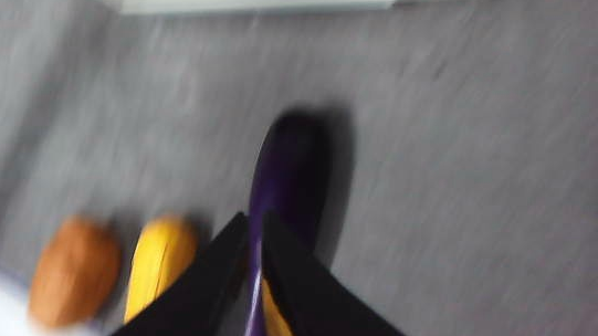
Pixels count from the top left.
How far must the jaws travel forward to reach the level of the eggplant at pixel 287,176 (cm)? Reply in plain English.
To be level with the eggplant at pixel 287,176, the gripper must still advance 16.8 centimetres.
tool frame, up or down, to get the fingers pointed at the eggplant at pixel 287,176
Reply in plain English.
In the end effector's frame, the vertical direction toward the eggplant at pixel 287,176 is down.
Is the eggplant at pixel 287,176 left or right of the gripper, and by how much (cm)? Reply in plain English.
The arm's lateral step to align the jaws with the eggplant at pixel 287,176 is 2.1 centimetres right.
